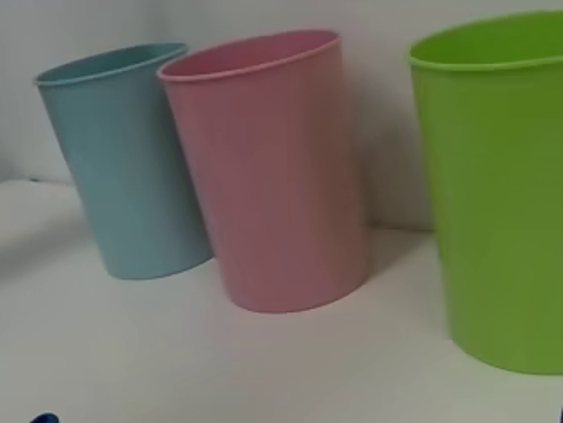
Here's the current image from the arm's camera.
**Any idea how wide the pink bin @ (270, 151) is? Roughly is fine. Reply in plain English.**
The real width of the pink bin @ (270, 151) is roughly 14 centimetres.

**What's the end-to-end length of the pink bin @ (270, 151)? Roughly is fine. Reply in plain English.**
In real life, the pink bin @ (270, 151) is about 26 centimetres long.

**Could you work out the distance between the pink bin @ (270, 151) and the lime green bin @ (539, 163)? Roughly is fine. Reply in plain English.**
Between the pink bin @ (270, 151) and the lime green bin @ (539, 163), the distance is 21 centimetres.

**The lime green bin @ (539, 163) — depth? Roughly is fine. Reply in plain English.**
Measured from the camera, the lime green bin @ (539, 163) is 39 centimetres away.

